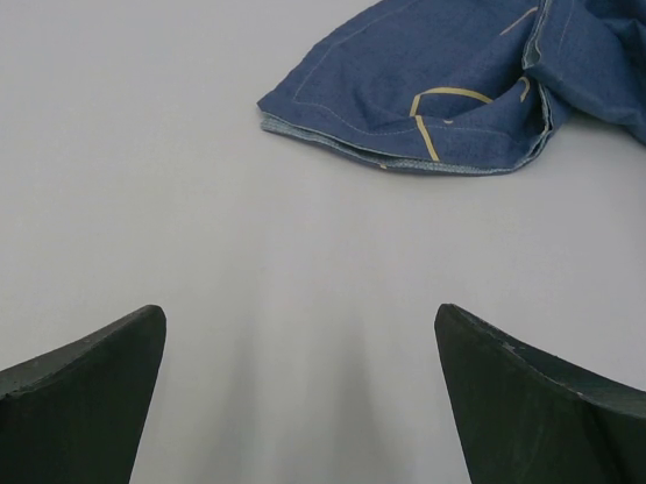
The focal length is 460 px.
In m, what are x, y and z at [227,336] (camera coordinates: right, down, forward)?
(-0.048, 0.048, 0.228)

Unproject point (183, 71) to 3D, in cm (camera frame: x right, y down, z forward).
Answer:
(-10.8, -13.2, 35.3)

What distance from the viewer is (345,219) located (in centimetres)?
27.7

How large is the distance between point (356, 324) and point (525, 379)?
147 millimetres

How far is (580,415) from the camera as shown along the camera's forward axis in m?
0.074

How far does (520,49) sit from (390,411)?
26.2 cm

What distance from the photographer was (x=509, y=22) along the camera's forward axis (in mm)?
363

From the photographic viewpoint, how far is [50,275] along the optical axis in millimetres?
242

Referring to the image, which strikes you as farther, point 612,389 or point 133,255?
point 133,255

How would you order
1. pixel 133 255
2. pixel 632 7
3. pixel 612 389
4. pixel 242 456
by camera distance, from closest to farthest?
pixel 612 389, pixel 242 456, pixel 133 255, pixel 632 7

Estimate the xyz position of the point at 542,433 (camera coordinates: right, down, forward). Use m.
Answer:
(0.041, 0.036, 0.085)

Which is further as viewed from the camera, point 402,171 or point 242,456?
point 402,171

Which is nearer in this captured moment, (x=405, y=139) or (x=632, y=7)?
(x=405, y=139)

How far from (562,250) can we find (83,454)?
0.269m

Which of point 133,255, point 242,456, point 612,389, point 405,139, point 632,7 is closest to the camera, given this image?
point 612,389

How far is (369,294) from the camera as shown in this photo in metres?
0.247

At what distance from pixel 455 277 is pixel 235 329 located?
125 millimetres

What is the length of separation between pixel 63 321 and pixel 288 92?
8.26 inches

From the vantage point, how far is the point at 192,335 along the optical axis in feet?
0.746

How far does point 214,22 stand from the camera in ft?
1.298

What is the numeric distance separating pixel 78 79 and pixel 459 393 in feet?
1.144

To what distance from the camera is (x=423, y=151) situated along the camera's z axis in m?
0.294

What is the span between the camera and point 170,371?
21.6 centimetres
